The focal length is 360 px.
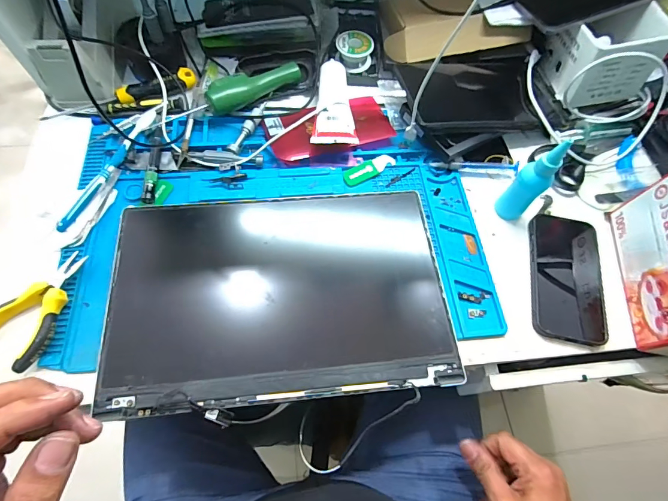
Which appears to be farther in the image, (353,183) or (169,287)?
(169,287)

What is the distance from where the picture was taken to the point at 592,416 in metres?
1.083

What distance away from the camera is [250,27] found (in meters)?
0.509

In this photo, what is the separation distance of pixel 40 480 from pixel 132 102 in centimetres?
45.2

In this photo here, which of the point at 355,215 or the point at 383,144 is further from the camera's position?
the point at 355,215

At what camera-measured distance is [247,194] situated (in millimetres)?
433

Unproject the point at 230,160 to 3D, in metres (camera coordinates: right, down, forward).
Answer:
(-0.132, -0.114, 0.452)

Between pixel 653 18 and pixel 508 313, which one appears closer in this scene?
pixel 508 313

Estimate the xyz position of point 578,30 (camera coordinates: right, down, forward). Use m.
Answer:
(0.323, -0.292, 0.484)

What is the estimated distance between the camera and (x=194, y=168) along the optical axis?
45.4 cm

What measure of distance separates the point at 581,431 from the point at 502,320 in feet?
3.236

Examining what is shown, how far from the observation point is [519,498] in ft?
1.180

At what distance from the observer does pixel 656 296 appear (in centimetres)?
38.1

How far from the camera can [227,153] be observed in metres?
0.454

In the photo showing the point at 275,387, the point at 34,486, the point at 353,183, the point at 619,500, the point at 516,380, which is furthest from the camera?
the point at 619,500

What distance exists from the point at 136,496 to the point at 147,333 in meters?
0.710

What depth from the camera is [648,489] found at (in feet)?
3.331

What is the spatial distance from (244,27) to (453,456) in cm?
64.8

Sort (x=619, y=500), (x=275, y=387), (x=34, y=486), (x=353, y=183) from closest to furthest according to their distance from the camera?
(x=34, y=486) < (x=275, y=387) < (x=353, y=183) < (x=619, y=500)

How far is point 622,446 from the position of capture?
3.492 feet

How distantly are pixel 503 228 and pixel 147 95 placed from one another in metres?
0.501

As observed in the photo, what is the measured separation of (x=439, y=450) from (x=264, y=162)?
440 millimetres

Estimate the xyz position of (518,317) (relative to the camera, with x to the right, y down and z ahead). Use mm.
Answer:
(200, 73, 402)
